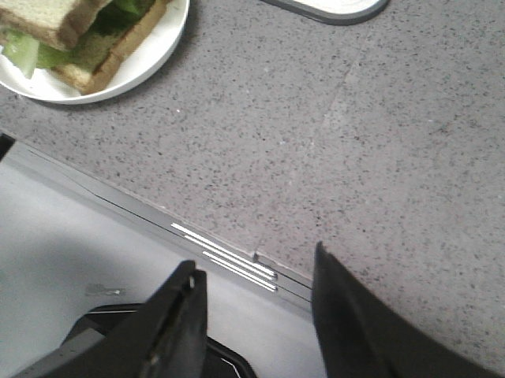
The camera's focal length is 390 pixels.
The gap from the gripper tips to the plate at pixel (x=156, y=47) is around 26.8 cm.
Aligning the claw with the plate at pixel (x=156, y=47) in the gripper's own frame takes 8.3 cm left and 6.0 cm up.
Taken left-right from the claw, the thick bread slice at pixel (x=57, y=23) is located 13.4 cm left.
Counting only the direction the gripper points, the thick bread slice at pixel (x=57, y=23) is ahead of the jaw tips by 18.4 cm.
